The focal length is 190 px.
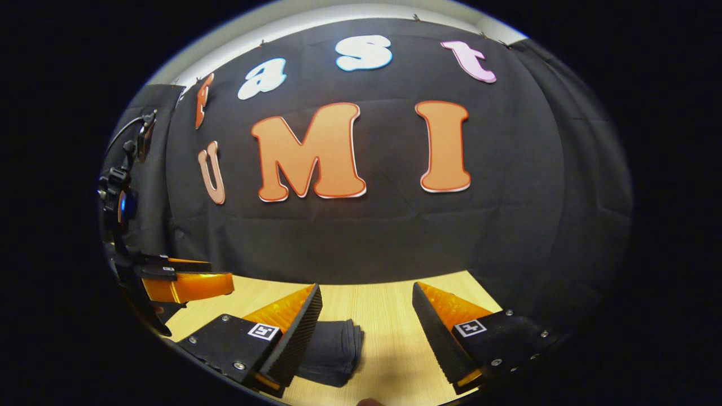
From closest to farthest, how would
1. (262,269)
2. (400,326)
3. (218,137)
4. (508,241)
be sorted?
1. (400,326)
2. (218,137)
3. (508,241)
4. (262,269)

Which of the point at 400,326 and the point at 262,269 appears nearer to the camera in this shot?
the point at 400,326

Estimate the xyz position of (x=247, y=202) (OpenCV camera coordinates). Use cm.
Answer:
(-39.3, -2.5, 52.9)

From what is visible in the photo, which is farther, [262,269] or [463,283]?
[262,269]

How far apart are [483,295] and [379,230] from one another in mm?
448

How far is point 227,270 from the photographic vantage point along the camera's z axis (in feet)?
2.110

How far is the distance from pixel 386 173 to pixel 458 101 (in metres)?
0.353

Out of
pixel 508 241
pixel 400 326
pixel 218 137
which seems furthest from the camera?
pixel 508 241

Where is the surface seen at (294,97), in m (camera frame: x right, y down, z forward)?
(-0.207, -0.381, 0.418)

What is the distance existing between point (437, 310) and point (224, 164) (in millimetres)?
724

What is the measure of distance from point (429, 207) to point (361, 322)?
1.392ft

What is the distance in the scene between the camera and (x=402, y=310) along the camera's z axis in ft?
1.477

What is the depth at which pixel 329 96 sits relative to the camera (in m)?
0.415

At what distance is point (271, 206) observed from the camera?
527mm

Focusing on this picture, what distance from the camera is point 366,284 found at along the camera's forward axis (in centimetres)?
60.6

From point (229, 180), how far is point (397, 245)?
0.632m

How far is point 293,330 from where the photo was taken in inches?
2.89

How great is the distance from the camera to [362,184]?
485 millimetres

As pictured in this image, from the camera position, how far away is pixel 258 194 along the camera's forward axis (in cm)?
51.7

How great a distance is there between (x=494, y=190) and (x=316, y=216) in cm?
58.1

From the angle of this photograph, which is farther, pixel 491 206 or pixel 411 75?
pixel 491 206

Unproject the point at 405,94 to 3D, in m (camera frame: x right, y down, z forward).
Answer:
(0.122, -0.365, 0.403)

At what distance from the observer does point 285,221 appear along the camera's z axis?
0.540m
